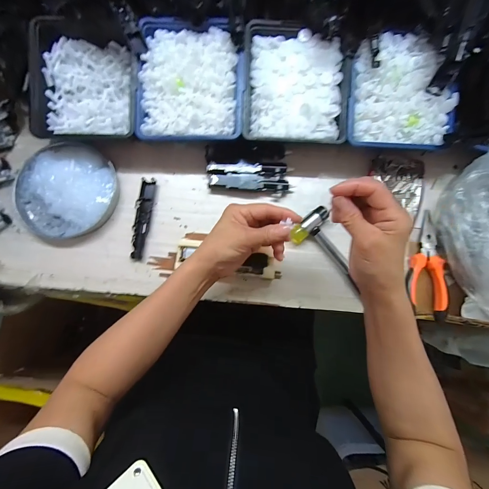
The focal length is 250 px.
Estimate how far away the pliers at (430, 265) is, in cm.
36.0
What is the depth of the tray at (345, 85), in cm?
35.3
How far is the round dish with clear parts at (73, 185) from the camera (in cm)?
37.2
